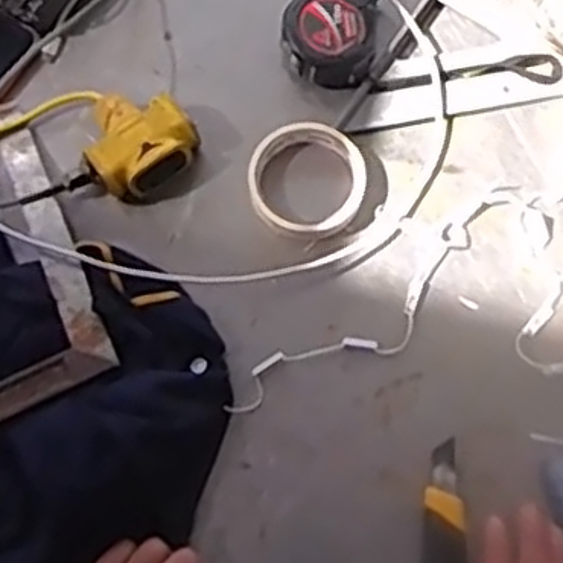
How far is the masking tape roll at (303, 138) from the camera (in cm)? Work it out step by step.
Edges: (247, 180), (367, 180)
Real span ≈ 9.3 cm
Span in pixels = 367 - 247 = 120 px
Focal length ≈ 960 px
Distance from the camera = focal length × real span / span in pixels = 960 × 9.3 / 120 = 74.4 cm
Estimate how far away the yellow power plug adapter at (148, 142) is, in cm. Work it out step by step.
Edges: (84, 150), (198, 149)
Real span ≈ 8.9 cm
Span in pixels = √((198 - 84)² + (150 - 149)²) = 114 px
Distance from the camera = focal length × real span / span in pixels = 960 × 8.9 / 114 = 74.9 cm
